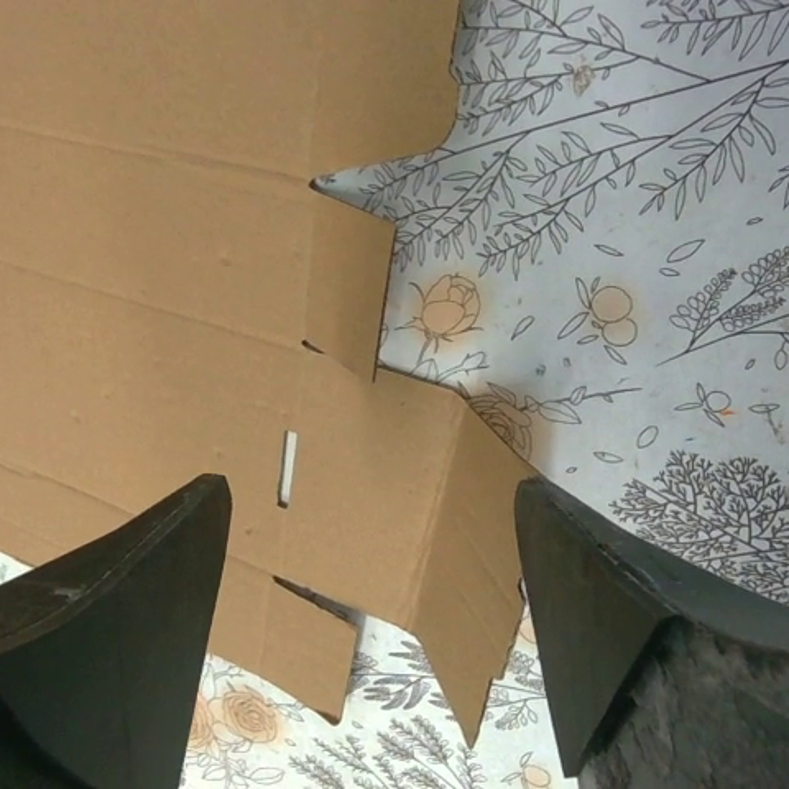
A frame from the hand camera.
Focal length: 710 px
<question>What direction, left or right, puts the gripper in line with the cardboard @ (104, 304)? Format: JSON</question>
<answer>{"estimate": "left"}</answer>
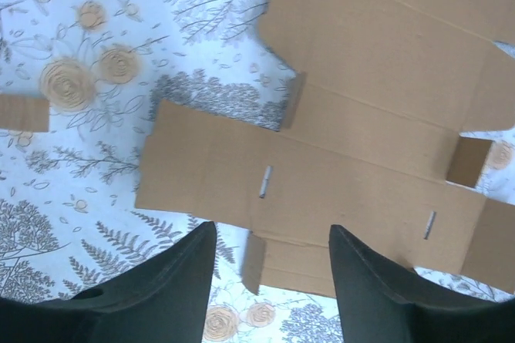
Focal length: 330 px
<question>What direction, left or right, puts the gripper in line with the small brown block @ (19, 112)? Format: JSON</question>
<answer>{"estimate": "left"}</answer>
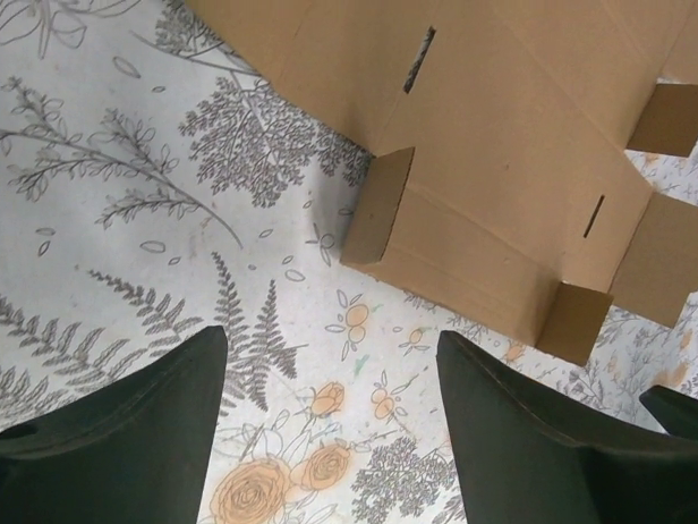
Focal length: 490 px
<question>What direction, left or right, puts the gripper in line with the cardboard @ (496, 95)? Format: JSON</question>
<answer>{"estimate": "right"}</answer>
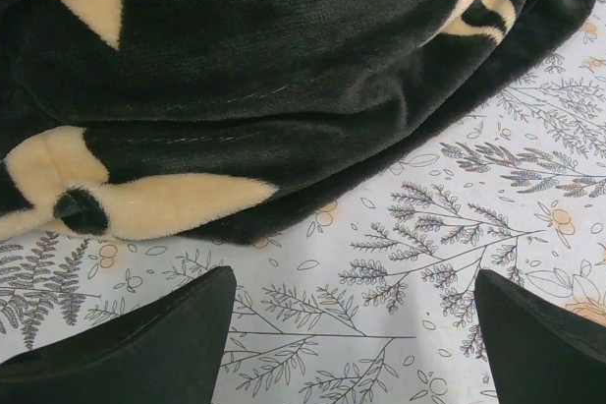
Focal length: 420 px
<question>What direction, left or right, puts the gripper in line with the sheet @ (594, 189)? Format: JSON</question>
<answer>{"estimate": "right"}</answer>
